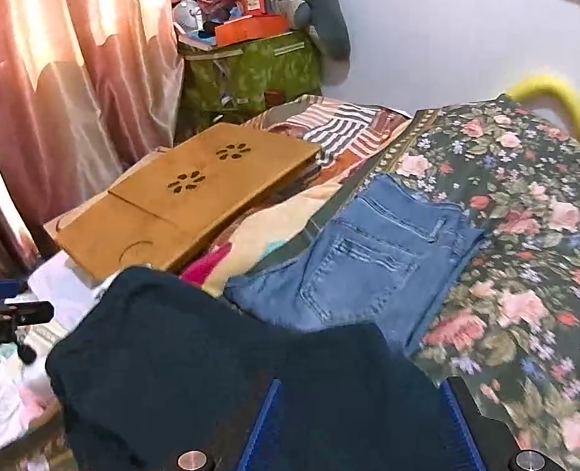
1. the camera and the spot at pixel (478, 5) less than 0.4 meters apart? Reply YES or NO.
NO
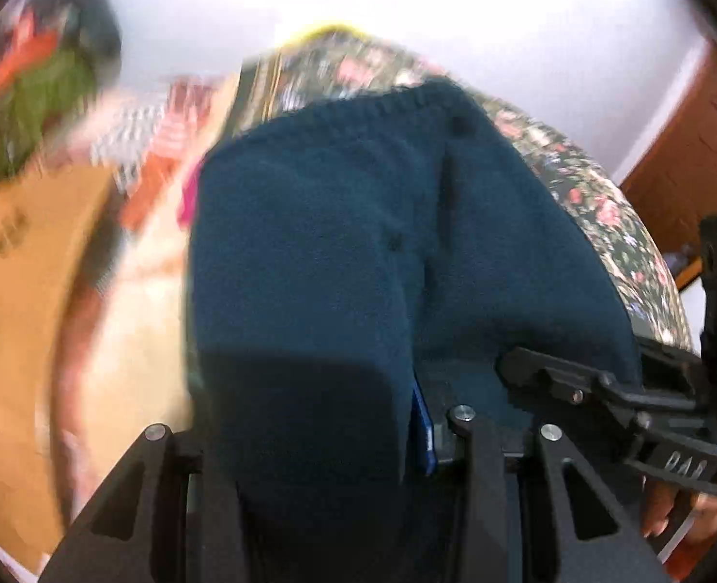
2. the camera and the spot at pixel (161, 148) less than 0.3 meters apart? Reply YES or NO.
NO
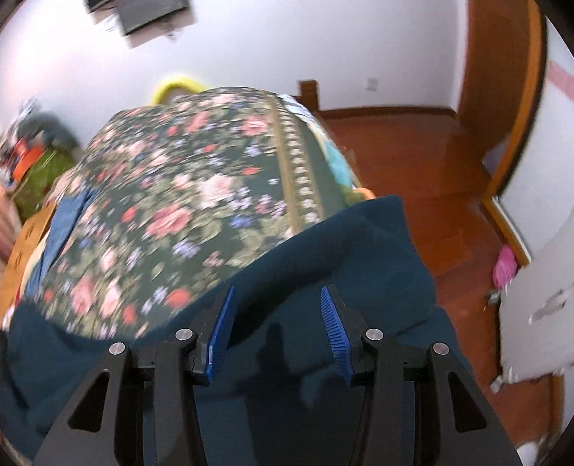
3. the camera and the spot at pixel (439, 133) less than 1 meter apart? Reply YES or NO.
NO
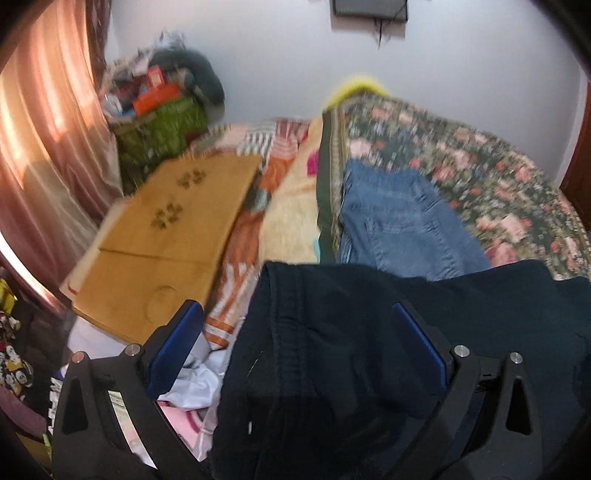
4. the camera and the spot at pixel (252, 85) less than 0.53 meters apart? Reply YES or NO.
NO
